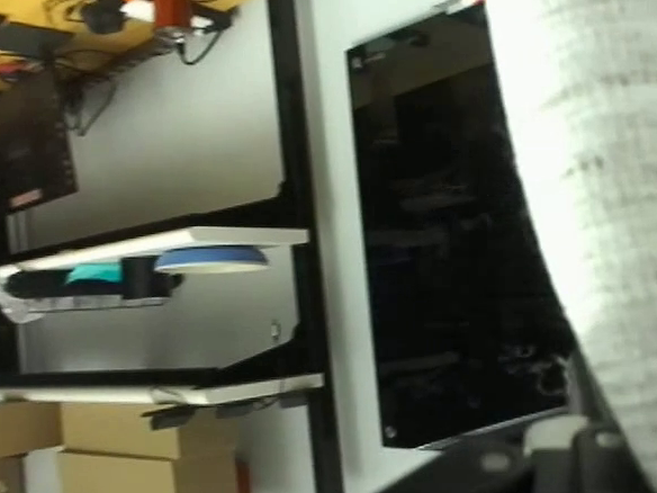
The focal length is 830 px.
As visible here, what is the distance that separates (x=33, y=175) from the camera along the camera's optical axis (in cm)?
250.2

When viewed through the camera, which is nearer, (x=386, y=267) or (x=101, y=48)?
(x=386, y=267)

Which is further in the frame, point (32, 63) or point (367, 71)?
point (32, 63)

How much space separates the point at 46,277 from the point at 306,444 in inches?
36.33

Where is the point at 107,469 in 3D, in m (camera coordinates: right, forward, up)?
(-0.556, 2.190, -0.574)

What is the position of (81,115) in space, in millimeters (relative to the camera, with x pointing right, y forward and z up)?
(-823, 3012, 441)

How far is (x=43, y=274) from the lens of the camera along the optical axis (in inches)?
97.53

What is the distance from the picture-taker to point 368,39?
193.7cm

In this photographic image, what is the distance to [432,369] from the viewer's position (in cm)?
174.8

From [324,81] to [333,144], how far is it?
0.527 feet

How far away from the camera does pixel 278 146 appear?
2.227 meters

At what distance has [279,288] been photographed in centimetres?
219.5

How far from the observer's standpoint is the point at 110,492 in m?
2.182

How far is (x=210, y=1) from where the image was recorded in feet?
7.539

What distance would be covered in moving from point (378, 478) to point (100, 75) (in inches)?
66.24

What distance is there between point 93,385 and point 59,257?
1.192 feet

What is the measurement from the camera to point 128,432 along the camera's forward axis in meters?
2.109

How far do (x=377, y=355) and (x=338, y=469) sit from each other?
1.074 feet

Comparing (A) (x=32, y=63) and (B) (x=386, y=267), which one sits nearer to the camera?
(B) (x=386, y=267)

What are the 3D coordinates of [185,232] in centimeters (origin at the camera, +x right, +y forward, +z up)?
(-31.2, 191.9, 2.9)

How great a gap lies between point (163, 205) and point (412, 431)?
3.986ft
